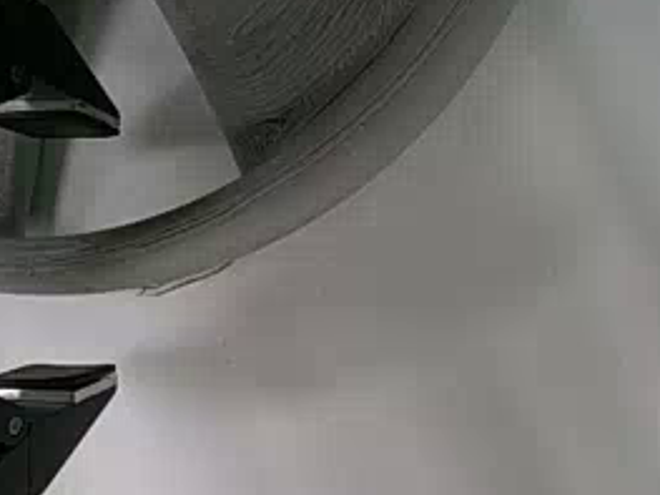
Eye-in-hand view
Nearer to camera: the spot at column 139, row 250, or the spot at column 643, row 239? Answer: The spot at column 139, row 250
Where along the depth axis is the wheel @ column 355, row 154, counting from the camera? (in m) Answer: 0.121 metres
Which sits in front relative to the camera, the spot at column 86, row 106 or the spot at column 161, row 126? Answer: The spot at column 86, row 106
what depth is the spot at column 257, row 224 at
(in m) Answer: 0.125 metres
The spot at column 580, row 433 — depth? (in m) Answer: 0.157 metres
